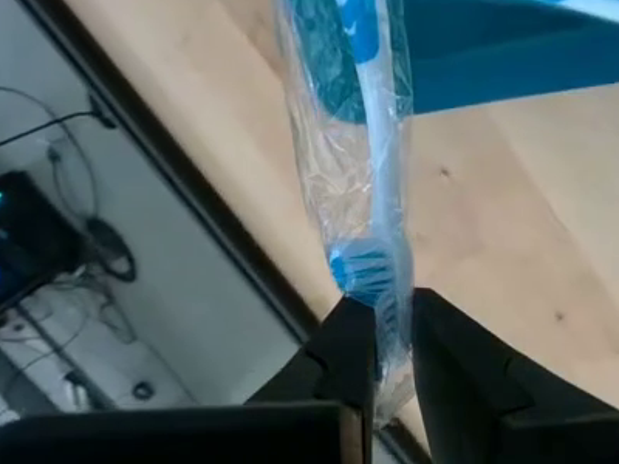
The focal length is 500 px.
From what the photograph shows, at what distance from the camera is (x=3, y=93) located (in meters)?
2.094

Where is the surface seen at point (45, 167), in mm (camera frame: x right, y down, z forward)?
(-1126, -277, 2219)

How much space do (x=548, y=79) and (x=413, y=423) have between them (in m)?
0.320

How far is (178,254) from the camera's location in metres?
2.019

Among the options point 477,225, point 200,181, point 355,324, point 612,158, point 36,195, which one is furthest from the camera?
point 36,195

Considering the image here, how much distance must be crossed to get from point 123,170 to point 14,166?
30.29 inches

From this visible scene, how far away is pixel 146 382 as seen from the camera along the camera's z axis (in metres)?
2.783

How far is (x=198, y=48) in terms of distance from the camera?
1.073 feet

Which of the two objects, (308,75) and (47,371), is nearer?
(308,75)

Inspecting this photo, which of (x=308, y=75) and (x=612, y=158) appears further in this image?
(x=612, y=158)

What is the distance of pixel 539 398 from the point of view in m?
0.060

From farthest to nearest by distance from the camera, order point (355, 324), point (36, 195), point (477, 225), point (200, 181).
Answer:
point (36, 195) → point (200, 181) → point (477, 225) → point (355, 324)

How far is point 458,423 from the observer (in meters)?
0.072

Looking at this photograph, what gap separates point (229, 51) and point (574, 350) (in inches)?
11.14

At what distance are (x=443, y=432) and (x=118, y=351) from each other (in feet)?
9.626

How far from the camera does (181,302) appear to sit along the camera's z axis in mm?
2186

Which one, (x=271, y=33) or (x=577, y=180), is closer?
(x=577, y=180)

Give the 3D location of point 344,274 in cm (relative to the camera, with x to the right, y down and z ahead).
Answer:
(0.7, 0.8, 9.7)

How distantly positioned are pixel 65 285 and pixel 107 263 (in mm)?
400

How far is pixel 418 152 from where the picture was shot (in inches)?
11.16

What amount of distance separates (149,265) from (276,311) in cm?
188.4

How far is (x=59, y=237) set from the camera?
2.403 m

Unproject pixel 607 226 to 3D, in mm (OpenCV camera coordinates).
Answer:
(155, -3, 249)
